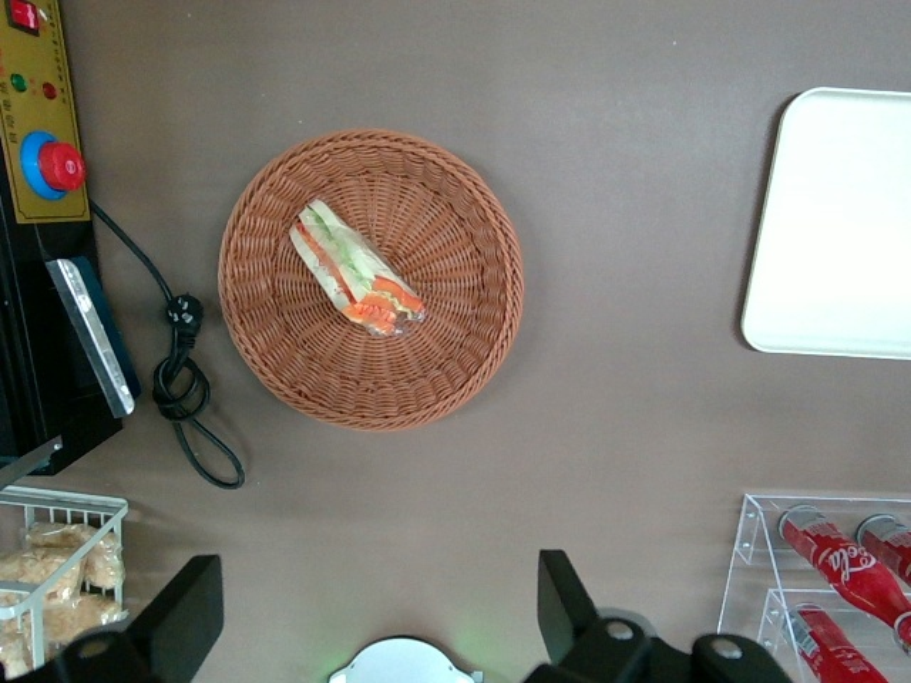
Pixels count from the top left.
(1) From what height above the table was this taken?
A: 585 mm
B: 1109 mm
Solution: A
